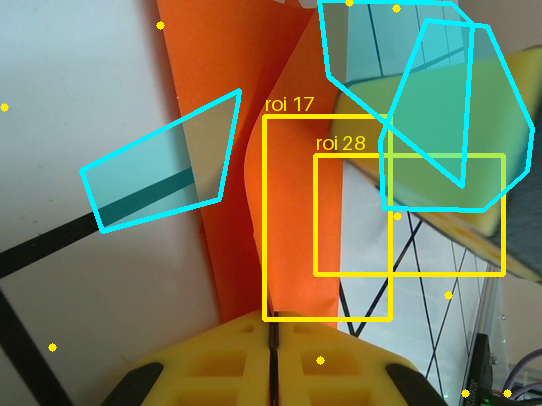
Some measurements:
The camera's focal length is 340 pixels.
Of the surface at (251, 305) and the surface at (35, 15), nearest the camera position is the surface at (35, 15).
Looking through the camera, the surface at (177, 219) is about 0.084 meters away.
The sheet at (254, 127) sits 0.100 meters from the camera.
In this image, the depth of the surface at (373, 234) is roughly 0.175 meters.
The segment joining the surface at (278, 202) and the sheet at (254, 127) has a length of 0.025 meters.
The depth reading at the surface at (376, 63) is 0.188 meters.
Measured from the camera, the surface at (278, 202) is 0.108 meters away.
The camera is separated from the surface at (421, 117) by 0.068 meters.
